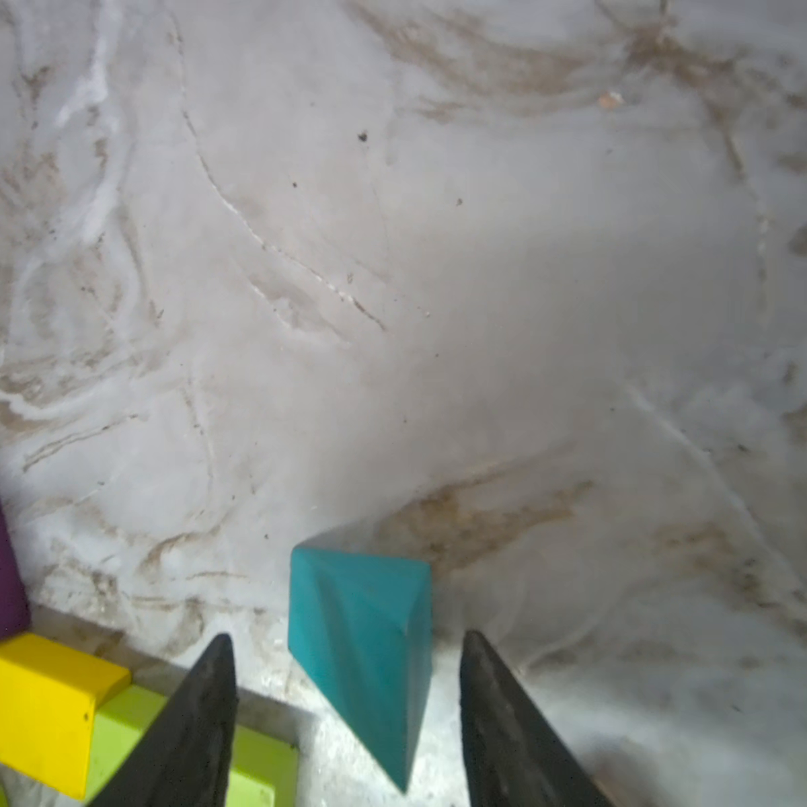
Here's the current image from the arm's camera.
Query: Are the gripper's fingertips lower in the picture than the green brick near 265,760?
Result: No.
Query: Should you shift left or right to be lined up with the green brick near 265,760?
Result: Left.
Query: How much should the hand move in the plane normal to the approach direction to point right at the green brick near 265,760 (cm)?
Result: Left: 2.3cm and down: 4.7cm.
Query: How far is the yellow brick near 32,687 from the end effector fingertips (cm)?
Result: 11.2cm.
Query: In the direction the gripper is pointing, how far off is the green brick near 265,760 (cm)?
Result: 0.5cm.
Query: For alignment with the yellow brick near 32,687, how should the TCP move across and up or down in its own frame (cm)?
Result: Left: 9.8cm and down: 4.8cm.
